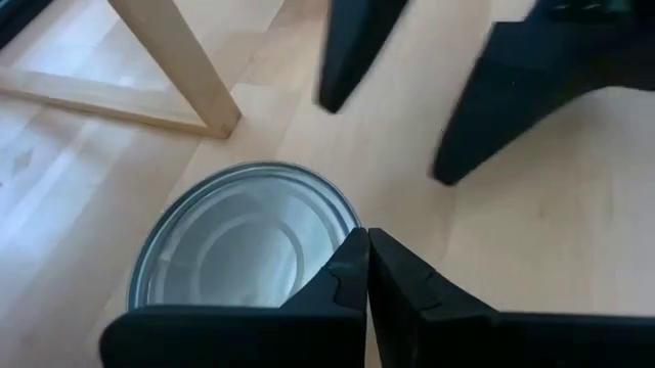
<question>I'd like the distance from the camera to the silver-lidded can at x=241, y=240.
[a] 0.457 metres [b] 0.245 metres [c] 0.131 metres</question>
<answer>c</answer>
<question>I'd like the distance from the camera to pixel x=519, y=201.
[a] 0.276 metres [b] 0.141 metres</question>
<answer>b</answer>
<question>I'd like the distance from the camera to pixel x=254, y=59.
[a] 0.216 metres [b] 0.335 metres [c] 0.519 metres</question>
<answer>a</answer>
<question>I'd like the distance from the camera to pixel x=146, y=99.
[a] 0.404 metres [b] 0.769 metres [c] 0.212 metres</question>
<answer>c</answer>
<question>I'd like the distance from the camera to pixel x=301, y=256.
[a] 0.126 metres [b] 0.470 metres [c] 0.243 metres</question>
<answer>a</answer>
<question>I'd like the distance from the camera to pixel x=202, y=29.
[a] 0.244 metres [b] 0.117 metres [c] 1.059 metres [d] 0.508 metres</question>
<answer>a</answer>
